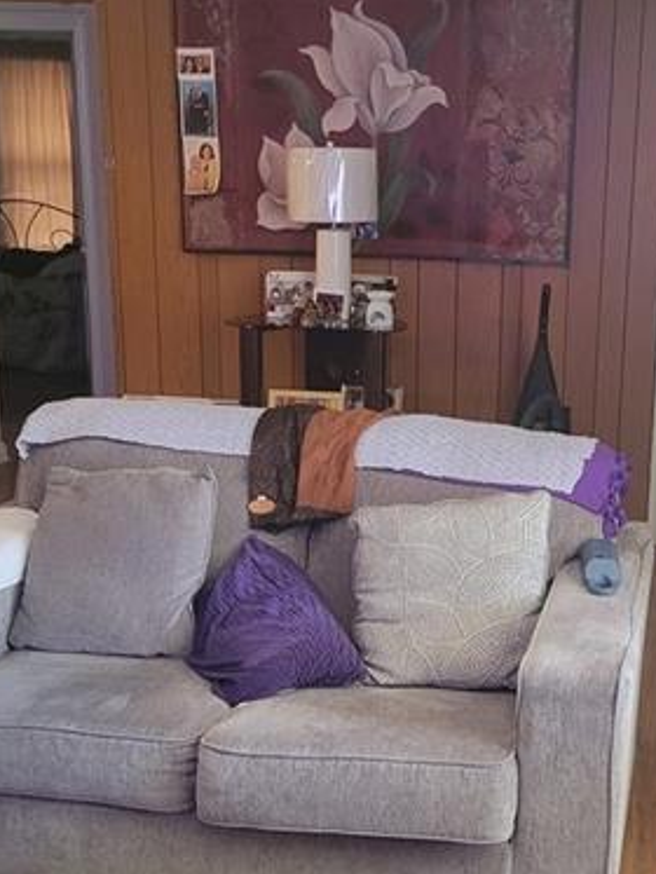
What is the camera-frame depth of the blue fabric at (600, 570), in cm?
278.7
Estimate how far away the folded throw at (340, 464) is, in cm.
302.9
